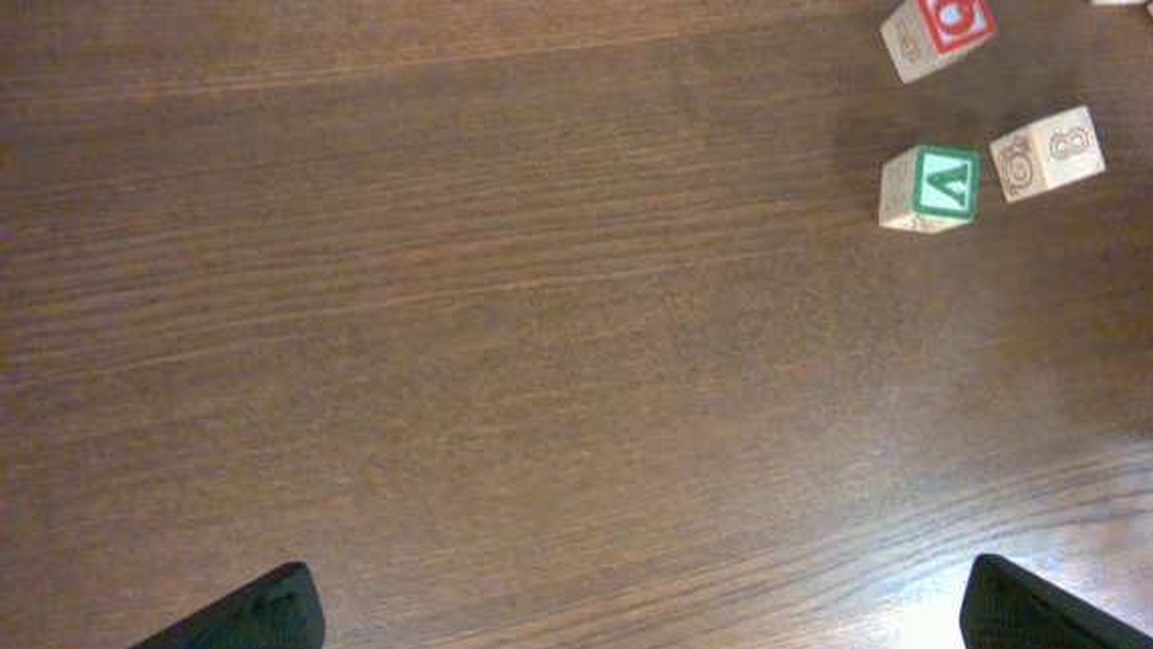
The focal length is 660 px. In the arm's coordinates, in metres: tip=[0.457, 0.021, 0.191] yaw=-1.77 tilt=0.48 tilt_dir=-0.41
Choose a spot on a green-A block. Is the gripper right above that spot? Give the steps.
Green-A block: pixel (948, 170)
Spot straight below the gripper: (594, 445)
Offset right in the picture ≈ 0.150 m
Offset up in the picture ≈ 0.123 m
Picture right, in the arm's axes = (cos(yaw), sin(yaw)) = (cos(-1.77), sin(-1.77)) = (-0.198, -0.980)
Picture up, in the arm's axes = (-sin(yaw), cos(yaw)) = (0.980, -0.198)
Move = offset right * picture right + offset up * picture up = 0.150 * (-0.198, -0.980) + 0.123 * (0.980, -0.198) = (0.091, -0.171) m
New position = tip + move = (0.457, 0.021) + (0.091, -0.171) = (0.548, -0.150) m
Distance to move = sqrt(0.091^2 + (-0.171)^2) = 0.194 m
Lined up (within 0.02 m)? 0.194 >= 0.02, so no
